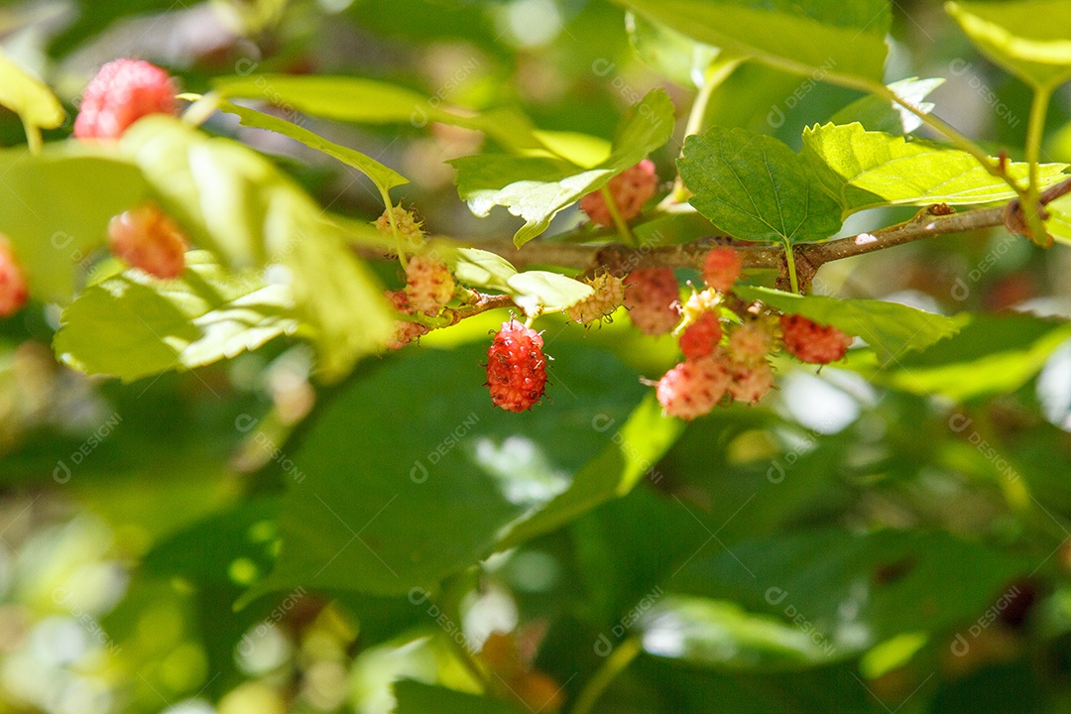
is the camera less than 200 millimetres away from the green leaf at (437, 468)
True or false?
false
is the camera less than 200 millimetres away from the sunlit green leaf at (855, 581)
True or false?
false
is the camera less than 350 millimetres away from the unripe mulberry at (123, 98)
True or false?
true
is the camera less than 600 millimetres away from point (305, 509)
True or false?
true
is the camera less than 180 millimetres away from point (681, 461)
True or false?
false
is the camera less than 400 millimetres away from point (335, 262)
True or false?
true
